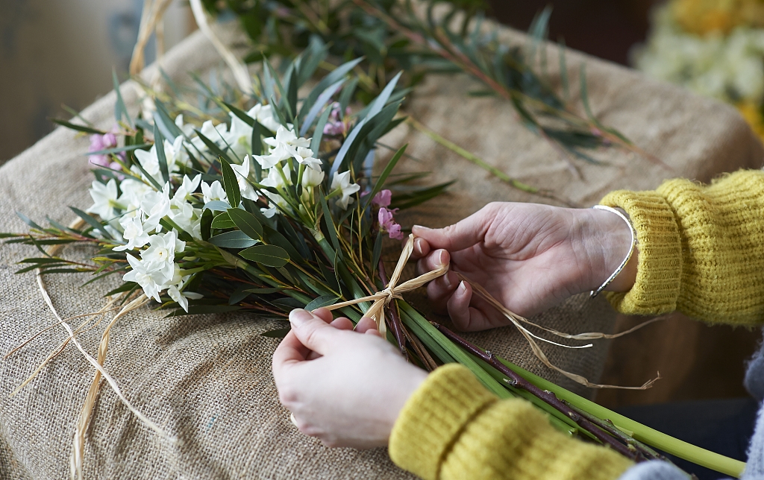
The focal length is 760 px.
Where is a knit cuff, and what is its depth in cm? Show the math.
Position in the image: (651, 254)
Opposite edges: (645, 191), (655, 314)
Span in pixels = √((655 - 645)² + (314 - 191)²) = 123 px
Physical span ≈ 9.1 cm
Distance = focal length · physical span / span in pixels = 760 · 9.1 / 123 = 56.2 cm
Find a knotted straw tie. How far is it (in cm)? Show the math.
Position in the image: (488, 297)
Opposite edges: (325, 307), (653, 380)
Span in pixels = √((653 - 325)² + (380 - 307)²) = 336 px
Physical span ≈ 23.8 cm
Distance = focal length · physical span / span in pixels = 760 · 23.8 / 336 = 53.8 cm
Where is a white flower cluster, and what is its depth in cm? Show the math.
Position in the image: (179, 204)
Opposite edges: (115, 236), (310, 140)
Span in pixels = √((310 - 115)² + (236 - 140)²) = 217 px
Physical span ≈ 14.8 cm
Distance = focal length · physical span / span in pixels = 760 · 14.8 / 217 = 51.8 cm
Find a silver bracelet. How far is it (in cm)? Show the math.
Position in the image: (627, 256)
Opposite edges: (599, 294), (623, 214)
Span in pixels = √((623 - 599)² + (294 - 214)²) = 84 px
Physical span ≈ 6.6 cm
Distance = focal length · physical span / span in pixels = 760 · 6.6 / 84 = 59.7 cm
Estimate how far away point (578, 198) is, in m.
0.704
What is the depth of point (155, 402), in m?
0.513
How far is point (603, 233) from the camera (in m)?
0.587
